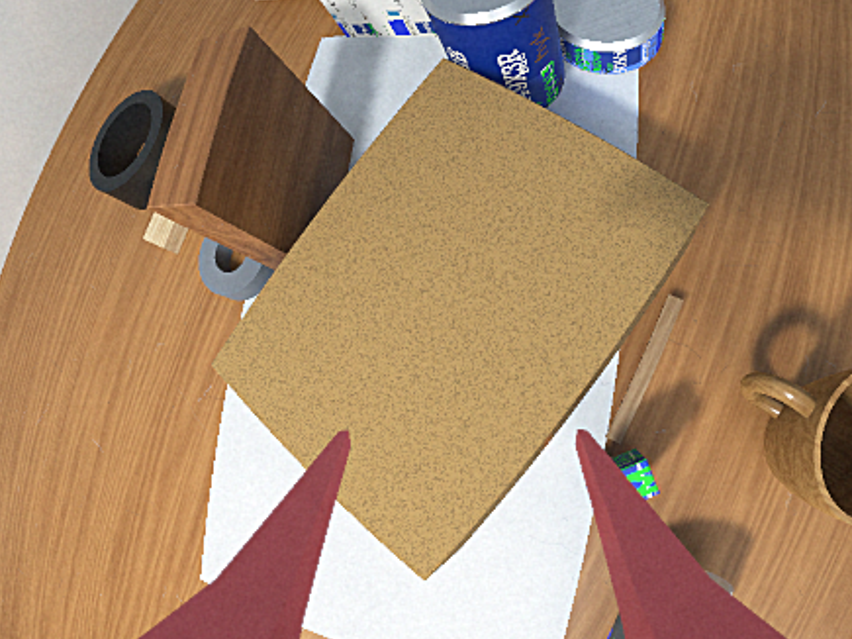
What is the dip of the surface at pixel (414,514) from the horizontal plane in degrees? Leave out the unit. 0
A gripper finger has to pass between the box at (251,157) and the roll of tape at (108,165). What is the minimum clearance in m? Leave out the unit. 0.134
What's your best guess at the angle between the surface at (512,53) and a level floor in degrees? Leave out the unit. 90
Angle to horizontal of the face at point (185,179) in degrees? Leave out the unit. 0
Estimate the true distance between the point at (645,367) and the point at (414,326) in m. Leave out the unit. 0.133
